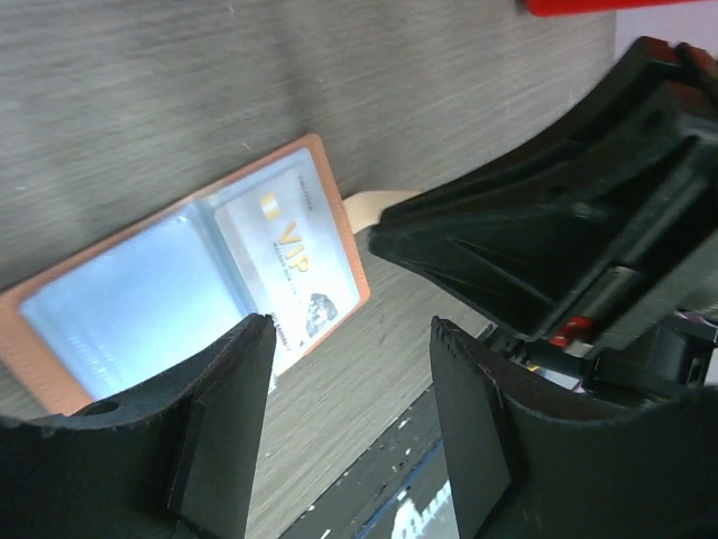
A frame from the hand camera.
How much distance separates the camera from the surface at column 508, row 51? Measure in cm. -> Depth: 34.0 centimetres.
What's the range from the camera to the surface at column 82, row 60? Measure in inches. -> I'd say 5.9 inches.
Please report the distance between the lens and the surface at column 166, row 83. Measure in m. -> Its depth is about 0.171 metres.
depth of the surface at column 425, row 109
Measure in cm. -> That's 28.2 centimetres.
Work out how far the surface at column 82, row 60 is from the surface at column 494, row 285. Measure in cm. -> They're about 17.4 centimetres apart.
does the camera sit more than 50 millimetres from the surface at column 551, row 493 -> Yep.
